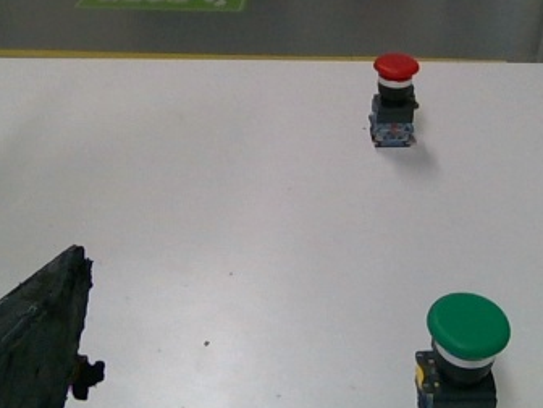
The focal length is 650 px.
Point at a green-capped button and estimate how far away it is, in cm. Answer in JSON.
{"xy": [467, 324], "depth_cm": 29.0}
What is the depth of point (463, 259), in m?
0.43
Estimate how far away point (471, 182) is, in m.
0.51
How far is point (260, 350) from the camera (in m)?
0.37
